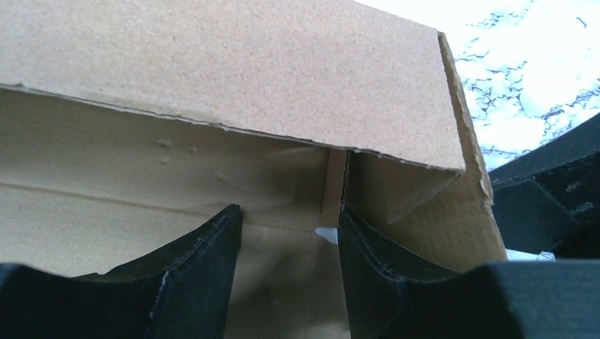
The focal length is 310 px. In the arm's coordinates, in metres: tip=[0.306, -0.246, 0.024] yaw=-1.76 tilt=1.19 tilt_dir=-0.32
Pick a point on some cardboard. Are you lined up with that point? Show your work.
Cardboard: pixel (186, 107)
Where the gripper would land, going straight down: (288, 211)
Offset right in the picture ≈ -0.046 m
Offset up in the picture ≈ 0.005 m
Picture right, in the arm's axes = (cos(yaw), sin(yaw)) = (cos(-1.76), sin(-1.76)) = (-0.188, -0.982)
Picture up, in the arm's axes = (-sin(yaw), cos(yaw)) = (0.982, -0.188)
Move = offset right × picture right + offset up × picture up = -0.046 × (-0.188, -0.982) + 0.005 × (0.982, -0.188) = (0.014, 0.044) m
New position = tip + move = (0.306, -0.246) + (0.014, 0.044) = (0.320, -0.202) m
Length of the move = √(0.014² + 0.044²) = 0.046 m
Lined up (within 0.02 m)? 0.046 ≥ 0.02, so no
